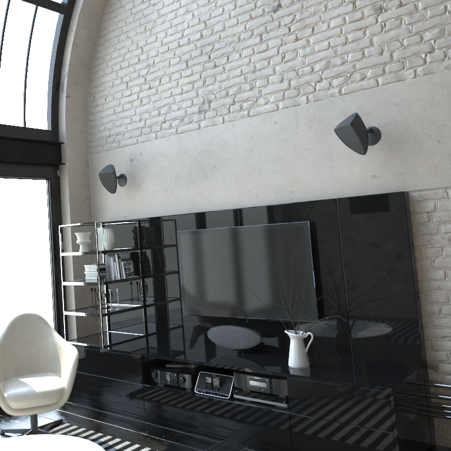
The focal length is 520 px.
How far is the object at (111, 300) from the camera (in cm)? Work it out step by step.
Edge pixels: (109, 288), (114, 309)
Physical size ≈ 20.8 cm
Size in the image = √((114 − 109)² + (309 − 288)²) = 22 px
Depth = focal length × physical size / size in the image = 520 × 20.8 / 22 = 491.6 cm
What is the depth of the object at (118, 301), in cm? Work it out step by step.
Edge pixels: (117, 288), (118, 308)
Physical size ≈ 20.5 cm
Size in the image = √((118 − 117)² + (308 − 288)²) = 20 px
Depth = focal length × physical size / size in the image = 520 × 20.5 / 20 = 533.0 cm
